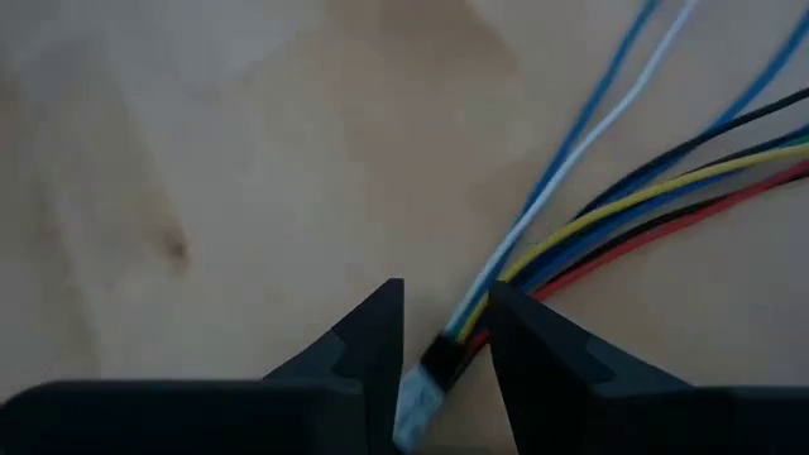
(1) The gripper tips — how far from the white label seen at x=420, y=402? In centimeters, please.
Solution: 2.9 centimeters from the fingertips.
